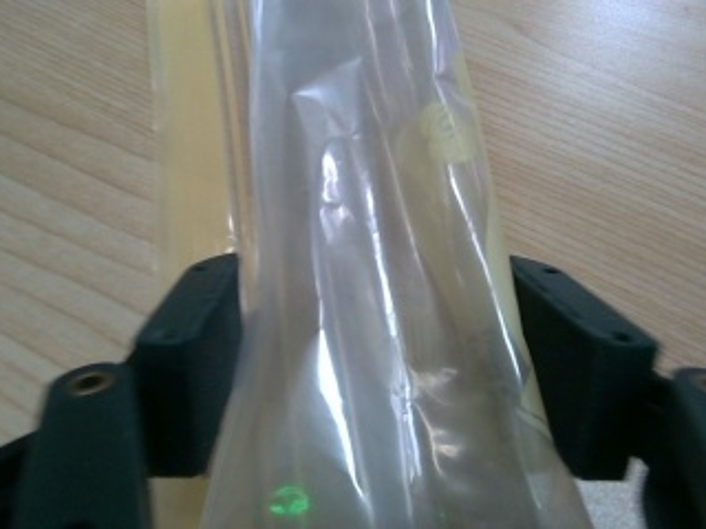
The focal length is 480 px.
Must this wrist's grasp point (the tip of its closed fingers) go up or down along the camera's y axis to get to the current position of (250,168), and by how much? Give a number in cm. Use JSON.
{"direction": "up", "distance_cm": 3.1}

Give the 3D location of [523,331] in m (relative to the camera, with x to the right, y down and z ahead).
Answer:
(0.031, 0.012, 0.090)

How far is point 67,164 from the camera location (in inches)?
5.09

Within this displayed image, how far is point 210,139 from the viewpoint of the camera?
0.134 m

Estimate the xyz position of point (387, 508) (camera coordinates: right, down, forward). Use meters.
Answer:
(0.006, 0.041, 0.082)

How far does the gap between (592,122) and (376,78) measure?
0.216 feet

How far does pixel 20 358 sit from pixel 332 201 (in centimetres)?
7.9

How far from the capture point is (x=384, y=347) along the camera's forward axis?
9.3 cm

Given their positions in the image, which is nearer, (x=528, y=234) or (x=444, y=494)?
(x=444, y=494)

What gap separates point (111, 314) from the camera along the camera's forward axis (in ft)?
0.361

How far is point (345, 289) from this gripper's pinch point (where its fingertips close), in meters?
0.017

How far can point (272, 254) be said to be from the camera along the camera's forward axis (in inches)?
3.91

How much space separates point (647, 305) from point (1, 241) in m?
0.161

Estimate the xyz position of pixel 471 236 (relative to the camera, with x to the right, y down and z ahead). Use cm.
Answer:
(2.5, -0.6, 10.4)

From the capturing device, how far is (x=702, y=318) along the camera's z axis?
0.386ft

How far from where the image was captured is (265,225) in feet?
0.339

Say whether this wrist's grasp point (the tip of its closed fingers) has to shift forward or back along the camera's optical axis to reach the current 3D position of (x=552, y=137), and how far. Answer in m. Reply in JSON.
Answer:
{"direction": "forward", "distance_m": 0.028}

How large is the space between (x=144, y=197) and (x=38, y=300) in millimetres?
36

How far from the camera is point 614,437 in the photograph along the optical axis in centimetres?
7.3

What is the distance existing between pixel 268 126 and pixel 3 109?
8.6cm

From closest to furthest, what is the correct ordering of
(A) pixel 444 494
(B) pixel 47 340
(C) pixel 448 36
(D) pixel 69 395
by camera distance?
1. (D) pixel 69 395
2. (A) pixel 444 494
3. (B) pixel 47 340
4. (C) pixel 448 36

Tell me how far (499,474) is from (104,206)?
112 mm

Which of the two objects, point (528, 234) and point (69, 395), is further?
point (528, 234)

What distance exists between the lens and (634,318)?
11.7 cm

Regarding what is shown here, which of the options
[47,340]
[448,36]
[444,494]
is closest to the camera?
[444,494]

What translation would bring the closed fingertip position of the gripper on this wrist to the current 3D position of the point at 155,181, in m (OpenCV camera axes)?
(-0.057, -0.029, 0.015)
